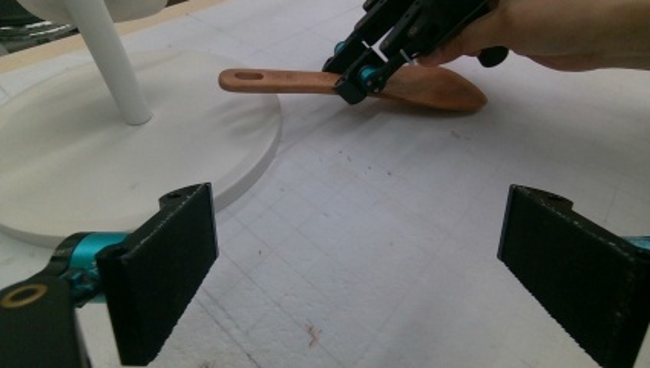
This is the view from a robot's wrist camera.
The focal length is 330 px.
1. Check whether pixel (373, 301) lies at a greater depth than pixel (541, 292).
A. Yes
B. No
A.
2. How much farther from the camera is pixel (629, 167) than pixel (364, 321)?
A. 15.9 cm
B. 8.5 cm
B.
3. How far away from the viewer does pixel (632, 170) sit?
A. 24.6 cm
B. 17.5 cm
C. 34.7 cm
D. 12.4 cm
A.
